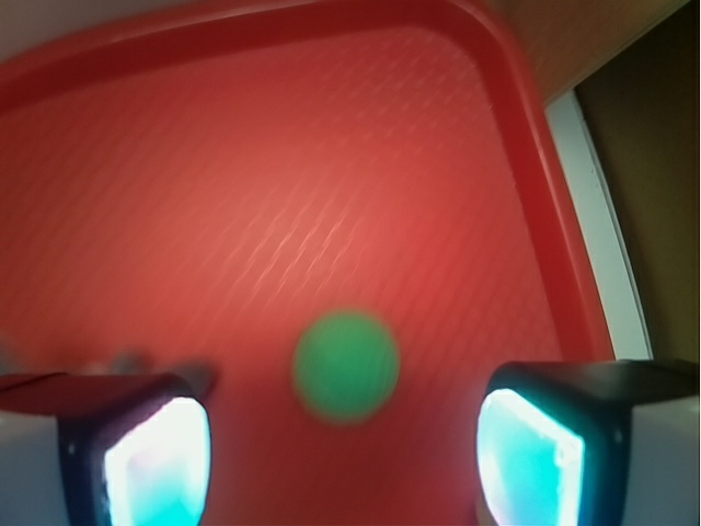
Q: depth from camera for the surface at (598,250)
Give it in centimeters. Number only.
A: 20.3
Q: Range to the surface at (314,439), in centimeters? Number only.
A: 17.2
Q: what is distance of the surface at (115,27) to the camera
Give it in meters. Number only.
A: 0.170
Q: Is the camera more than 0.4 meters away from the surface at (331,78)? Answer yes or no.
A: no
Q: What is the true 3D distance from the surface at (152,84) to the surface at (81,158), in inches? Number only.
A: 2.1
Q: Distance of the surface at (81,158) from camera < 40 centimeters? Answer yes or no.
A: yes
